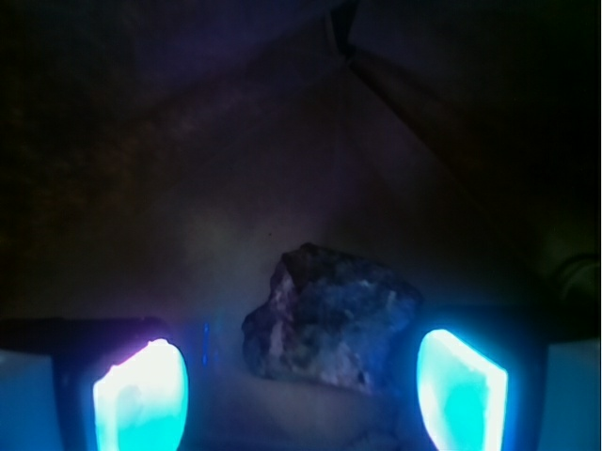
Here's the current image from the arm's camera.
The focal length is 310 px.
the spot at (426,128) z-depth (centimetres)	9.0
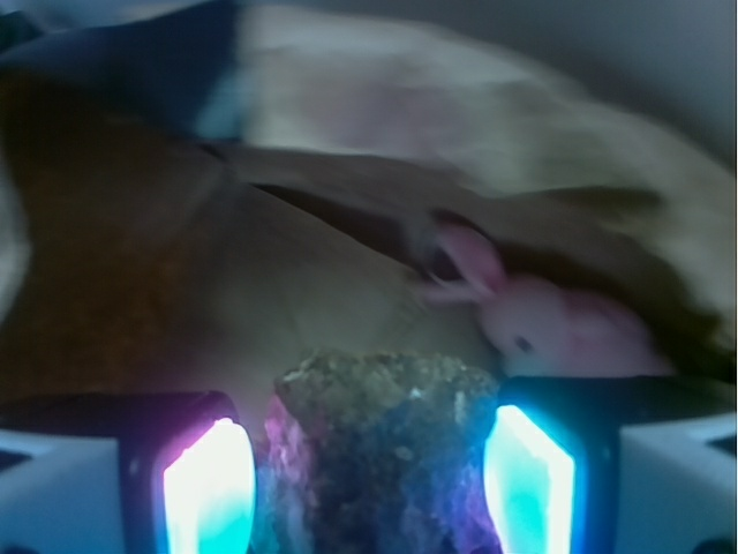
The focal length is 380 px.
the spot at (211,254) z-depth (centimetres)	17.2
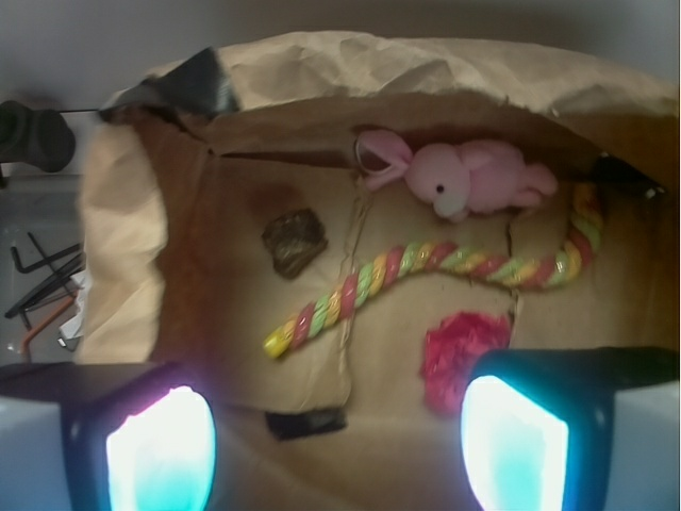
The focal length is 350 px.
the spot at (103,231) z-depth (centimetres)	11.0
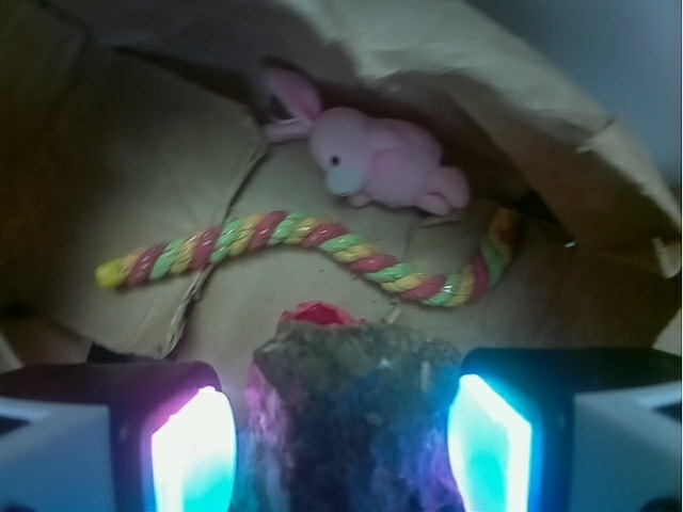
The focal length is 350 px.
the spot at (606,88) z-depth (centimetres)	21.5
